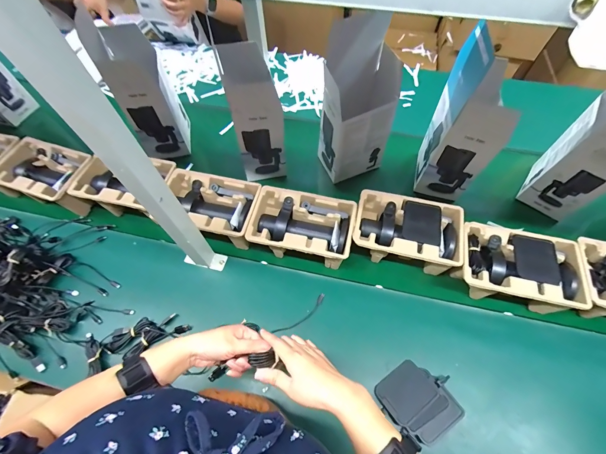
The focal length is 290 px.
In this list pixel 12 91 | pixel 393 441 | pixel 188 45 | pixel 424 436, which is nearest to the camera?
pixel 393 441

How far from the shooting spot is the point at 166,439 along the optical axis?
0.735 ft

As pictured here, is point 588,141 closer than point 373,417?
No

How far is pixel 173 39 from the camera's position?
117.4 cm

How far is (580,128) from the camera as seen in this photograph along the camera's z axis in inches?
25.12

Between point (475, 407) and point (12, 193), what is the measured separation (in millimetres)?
1284

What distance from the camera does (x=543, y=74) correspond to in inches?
59.57

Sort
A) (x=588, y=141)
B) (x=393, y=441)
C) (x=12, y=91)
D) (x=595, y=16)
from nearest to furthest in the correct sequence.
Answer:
(x=595, y=16) → (x=393, y=441) → (x=588, y=141) → (x=12, y=91)

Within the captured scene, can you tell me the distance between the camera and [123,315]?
64.2 centimetres

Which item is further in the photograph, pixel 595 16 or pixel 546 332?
pixel 546 332

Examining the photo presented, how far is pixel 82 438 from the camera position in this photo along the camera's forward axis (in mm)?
212

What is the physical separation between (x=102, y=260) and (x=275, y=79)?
0.779 m

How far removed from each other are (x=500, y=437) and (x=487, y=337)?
0.577ft

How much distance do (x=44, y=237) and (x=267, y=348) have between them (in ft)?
2.273

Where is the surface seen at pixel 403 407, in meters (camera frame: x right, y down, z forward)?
(0.187, 0.336, 0.535)

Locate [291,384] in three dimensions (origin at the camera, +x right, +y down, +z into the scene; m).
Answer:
(-0.015, 0.200, 0.366)

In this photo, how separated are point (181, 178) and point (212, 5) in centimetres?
79.3

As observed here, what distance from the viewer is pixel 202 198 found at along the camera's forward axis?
0.699 m

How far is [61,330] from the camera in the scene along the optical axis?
62.7cm

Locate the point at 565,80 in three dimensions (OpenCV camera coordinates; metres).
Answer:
(1.369, -0.766, 1.502)

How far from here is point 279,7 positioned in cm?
121.7

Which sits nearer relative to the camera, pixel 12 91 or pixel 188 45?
pixel 12 91

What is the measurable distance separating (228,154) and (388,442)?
1200mm
